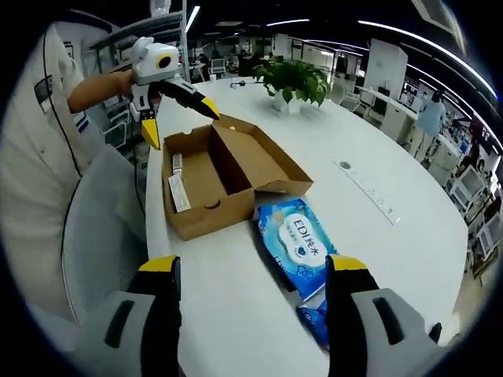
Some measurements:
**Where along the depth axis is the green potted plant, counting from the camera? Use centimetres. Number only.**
60.4

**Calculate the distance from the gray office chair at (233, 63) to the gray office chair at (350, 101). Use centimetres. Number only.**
467.1

